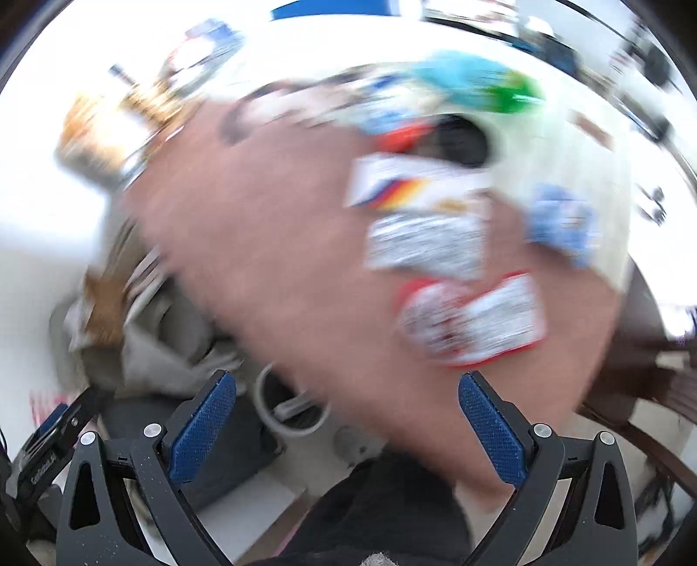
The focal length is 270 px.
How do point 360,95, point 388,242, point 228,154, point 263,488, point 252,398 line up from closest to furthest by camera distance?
point 388,242, point 360,95, point 228,154, point 263,488, point 252,398

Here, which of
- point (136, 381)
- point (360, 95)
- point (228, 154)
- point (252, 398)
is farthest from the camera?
point (252, 398)

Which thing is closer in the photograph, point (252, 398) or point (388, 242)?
point (388, 242)

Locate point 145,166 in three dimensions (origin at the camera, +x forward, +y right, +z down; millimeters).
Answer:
(466, -496, -317)

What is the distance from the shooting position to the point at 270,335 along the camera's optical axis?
305 mm

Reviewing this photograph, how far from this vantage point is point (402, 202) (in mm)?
285

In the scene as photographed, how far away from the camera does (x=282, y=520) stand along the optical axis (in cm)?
80.1

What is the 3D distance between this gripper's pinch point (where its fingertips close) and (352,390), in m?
0.15

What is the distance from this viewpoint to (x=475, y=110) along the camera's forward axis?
0.28m

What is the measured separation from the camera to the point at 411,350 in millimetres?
261

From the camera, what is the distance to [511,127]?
0.911 ft

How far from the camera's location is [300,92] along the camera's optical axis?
1.186 feet

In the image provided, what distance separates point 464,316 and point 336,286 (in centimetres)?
13.9

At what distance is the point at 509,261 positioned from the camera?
0.25 m

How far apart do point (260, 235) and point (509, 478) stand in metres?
0.34

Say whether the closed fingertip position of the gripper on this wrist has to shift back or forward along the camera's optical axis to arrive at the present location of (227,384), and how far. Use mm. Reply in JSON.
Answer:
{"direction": "back", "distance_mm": 30}

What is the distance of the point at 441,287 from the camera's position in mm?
261

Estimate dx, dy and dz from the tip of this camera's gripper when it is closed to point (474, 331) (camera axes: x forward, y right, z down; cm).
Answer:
(10.6, 12.2, -0.2)

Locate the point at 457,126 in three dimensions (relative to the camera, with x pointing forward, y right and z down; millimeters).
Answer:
(284, 148, -226)

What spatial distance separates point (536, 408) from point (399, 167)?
318mm

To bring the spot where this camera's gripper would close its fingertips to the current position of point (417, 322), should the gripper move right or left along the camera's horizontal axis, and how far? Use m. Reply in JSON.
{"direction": "right", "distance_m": 0.071}

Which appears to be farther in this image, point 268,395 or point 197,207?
point 268,395

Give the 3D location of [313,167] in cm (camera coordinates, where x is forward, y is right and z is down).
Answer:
(32.5, -4.4, -16.9)

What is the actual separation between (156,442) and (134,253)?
101.7cm

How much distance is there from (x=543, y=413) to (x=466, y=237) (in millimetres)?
216

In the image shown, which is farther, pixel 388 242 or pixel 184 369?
pixel 184 369

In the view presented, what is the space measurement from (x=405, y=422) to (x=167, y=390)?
0.81 metres
